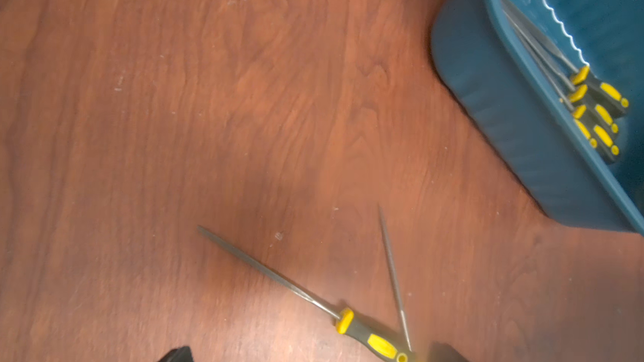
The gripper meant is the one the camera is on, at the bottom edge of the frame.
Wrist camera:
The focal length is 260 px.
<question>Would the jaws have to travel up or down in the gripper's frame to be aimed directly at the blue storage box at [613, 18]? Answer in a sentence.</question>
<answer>The gripper should go up.</answer>
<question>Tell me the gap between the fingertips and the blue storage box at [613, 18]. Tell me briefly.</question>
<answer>Roughly 359 millimeters.</answer>
